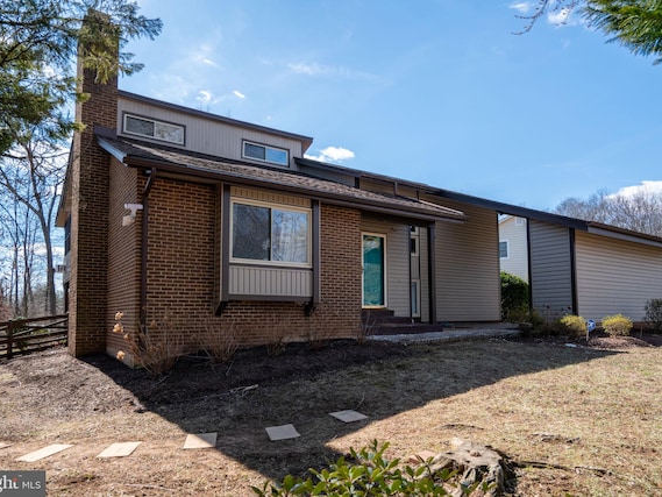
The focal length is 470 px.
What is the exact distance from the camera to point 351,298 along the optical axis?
31.8ft

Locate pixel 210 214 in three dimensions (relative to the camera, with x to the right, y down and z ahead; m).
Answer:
(-2.11, -0.59, 8.26)

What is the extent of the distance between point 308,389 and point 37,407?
383 cm

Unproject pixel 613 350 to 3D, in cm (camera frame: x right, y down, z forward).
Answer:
(573, 207, 948)

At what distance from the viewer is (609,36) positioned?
328 cm

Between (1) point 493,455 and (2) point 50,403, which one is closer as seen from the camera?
(1) point 493,455

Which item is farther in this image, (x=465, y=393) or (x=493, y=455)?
(x=465, y=393)

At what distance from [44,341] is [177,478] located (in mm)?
11156

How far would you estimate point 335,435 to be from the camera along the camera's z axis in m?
4.54

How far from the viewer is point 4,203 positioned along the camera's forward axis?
6.31 metres

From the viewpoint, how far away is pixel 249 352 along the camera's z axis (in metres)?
7.89

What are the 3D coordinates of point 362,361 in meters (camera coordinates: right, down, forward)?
(0.51, 1.81, 7.56)

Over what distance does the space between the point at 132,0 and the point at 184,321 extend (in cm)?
467

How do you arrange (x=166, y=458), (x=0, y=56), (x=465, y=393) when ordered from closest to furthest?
(x=166, y=458) → (x=0, y=56) → (x=465, y=393)

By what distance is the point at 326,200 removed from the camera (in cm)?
924

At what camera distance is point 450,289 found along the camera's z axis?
46.5 ft

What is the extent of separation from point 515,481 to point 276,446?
2.08 m

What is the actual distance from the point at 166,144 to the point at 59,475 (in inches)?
360

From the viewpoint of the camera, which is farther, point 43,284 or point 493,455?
point 43,284

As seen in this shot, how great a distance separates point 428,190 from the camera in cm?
1384

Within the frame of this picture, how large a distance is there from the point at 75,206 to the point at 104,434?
5998 millimetres

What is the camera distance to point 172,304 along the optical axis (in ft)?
25.3

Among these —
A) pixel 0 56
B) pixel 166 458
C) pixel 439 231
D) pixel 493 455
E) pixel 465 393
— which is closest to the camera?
pixel 493 455
